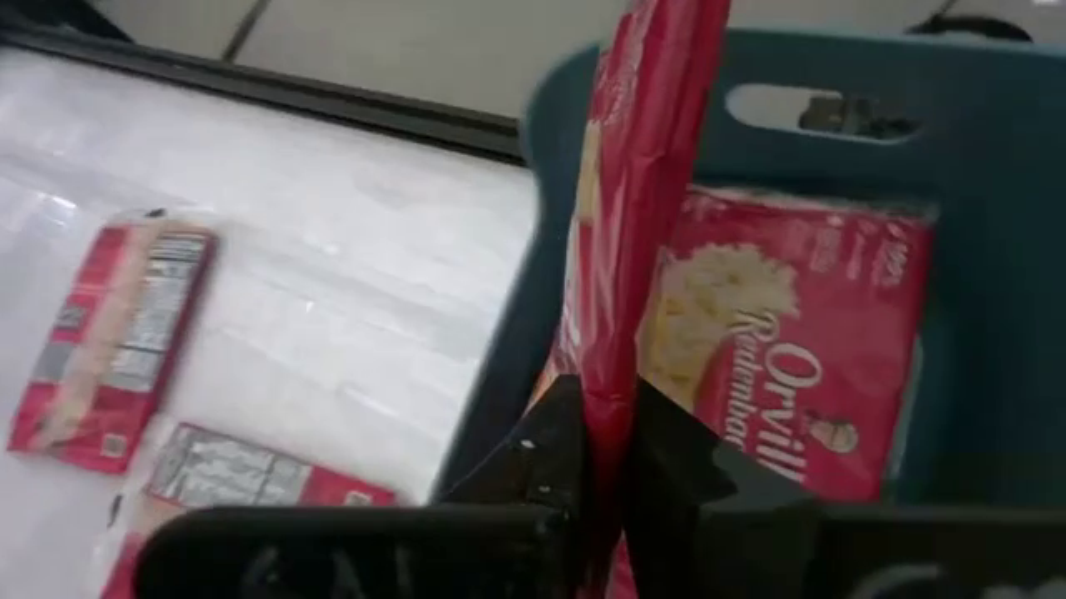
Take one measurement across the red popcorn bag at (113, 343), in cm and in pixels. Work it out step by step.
Real size ≈ 16.4 cm
Edges: (65, 460), (167, 216)
Size in the image = √((167 - 65)² + (460 - 216)²) = 264 px
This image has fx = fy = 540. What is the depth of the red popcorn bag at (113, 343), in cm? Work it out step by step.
Distance from the camera = focal length × real size / size in the image = 540 × 16.4 / 264 = 33.5 cm
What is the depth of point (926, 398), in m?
0.208
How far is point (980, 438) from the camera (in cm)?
18.6
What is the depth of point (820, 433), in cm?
16.4
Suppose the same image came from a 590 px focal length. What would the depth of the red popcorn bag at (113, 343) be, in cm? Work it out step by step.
Distance from the camera = focal length × real size / size in the image = 590 × 16.4 / 264 = 36.7 cm
